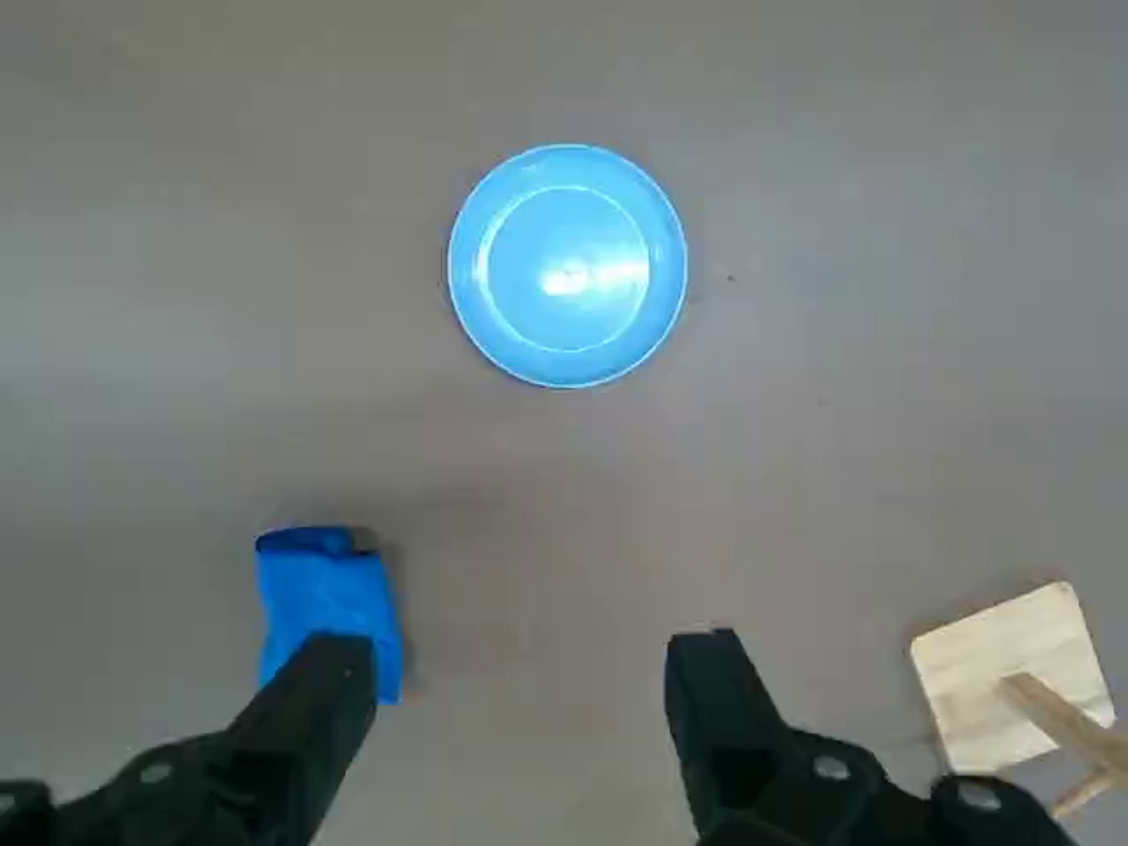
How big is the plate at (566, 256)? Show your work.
Physical size ≈ 19.6 cm
Opposite edges: (567, 145), (567, 386)
Size in pixels = 386 − 145 = 241 px
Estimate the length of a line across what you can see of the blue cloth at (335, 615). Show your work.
Physical size ≈ 10.5 cm
Opposite edges: (269, 618), (394, 613)
Size in pixels = √((394 − 269)² + (618 − 613)²) = 125 px
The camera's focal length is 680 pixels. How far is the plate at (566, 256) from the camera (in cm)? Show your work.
Distance from the camera = focal length × physical size / size in pixels = 680 × 19.6 / 241 = 55.3 cm
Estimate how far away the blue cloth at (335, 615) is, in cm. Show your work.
Distance from the camera = focal length × physical size / size in pixels = 680 × 10.5 / 125 = 57.1 cm
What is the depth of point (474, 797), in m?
0.66
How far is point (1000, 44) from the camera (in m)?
0.56
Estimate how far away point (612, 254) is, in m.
0.57
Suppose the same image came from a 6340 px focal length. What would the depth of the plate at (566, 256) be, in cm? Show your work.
Distance from the camera = focal length × physical size / size in pixels = 6340 × 19.6 / 241 = 515.6 cm
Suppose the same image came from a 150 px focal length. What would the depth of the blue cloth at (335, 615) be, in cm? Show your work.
Distance from the camera = focal length × physical size / size in pixels = 150 × 10.5 / 125 = 12.6 cm
